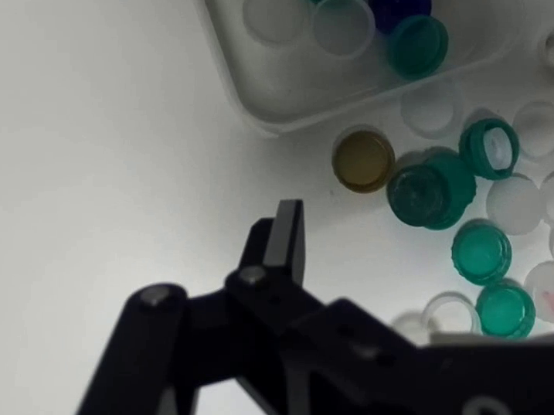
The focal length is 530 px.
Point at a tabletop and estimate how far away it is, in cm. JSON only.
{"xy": [53, 188], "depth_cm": 30.7}
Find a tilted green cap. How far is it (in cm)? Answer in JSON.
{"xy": [497, 147], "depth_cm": 34.5}
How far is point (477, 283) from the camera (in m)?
0.36
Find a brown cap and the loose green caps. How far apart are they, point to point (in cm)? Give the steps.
Brown cap: pixel (364, 161), depth ≈ 34.1 cm
Loose green caps: pixel (481, 253), depth ≈ 35.4 cm
Gap across the image ≈ 10.0 cm
Depth gap = 35.4 - 34.1 = 1.3 cm
Distance = √(gap across the image² + depth gap²) = √(10.0² + 1.3²) = 10.1 cm
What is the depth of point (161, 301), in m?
0.11
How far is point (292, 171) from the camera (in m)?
0.34
